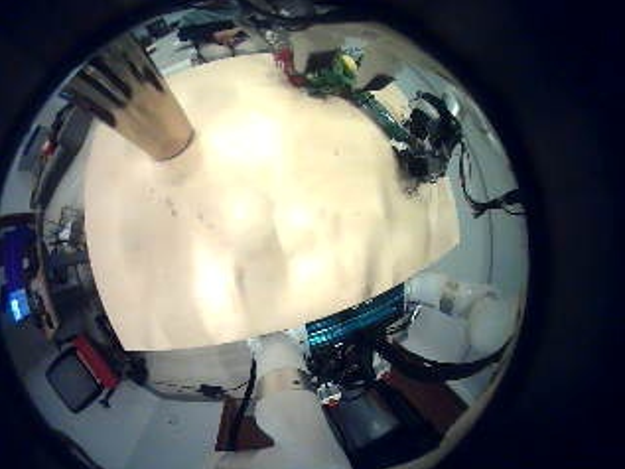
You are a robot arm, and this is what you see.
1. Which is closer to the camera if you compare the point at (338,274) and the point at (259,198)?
The point at (259,198) is closer.
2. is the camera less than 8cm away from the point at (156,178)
no
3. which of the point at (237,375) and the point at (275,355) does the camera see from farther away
That would be the point at (237,375).
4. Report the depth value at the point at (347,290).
That's 29.8cm.
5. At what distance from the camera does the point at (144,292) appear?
Maybe 14.2cm.
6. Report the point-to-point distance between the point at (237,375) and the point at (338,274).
That's roughly 135.2cm.
